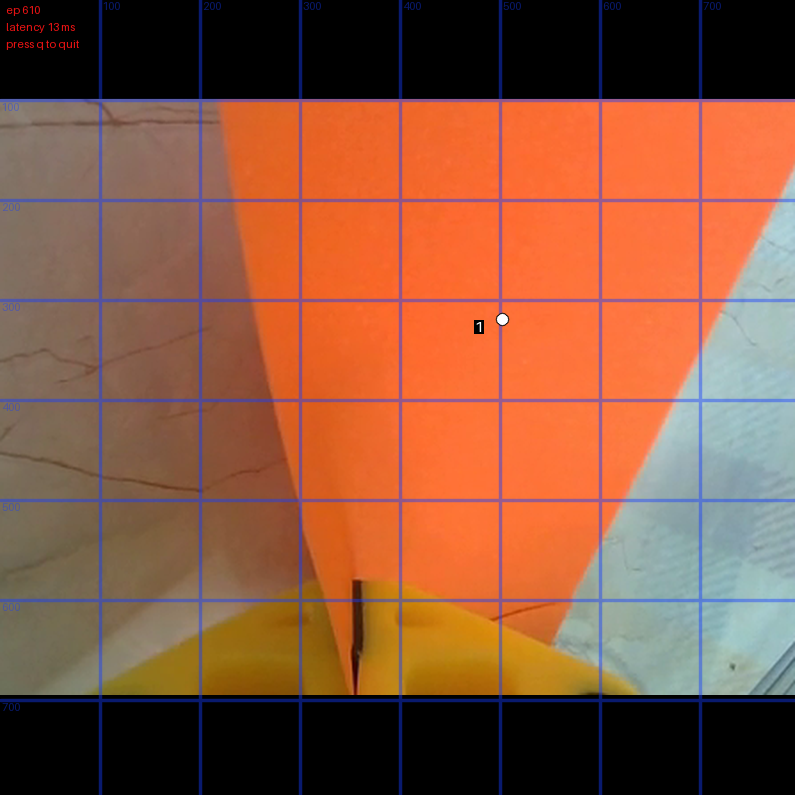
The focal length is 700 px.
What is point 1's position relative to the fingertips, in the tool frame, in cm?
1.9cm to the right, 3.6cm up, 1.7cm forward.
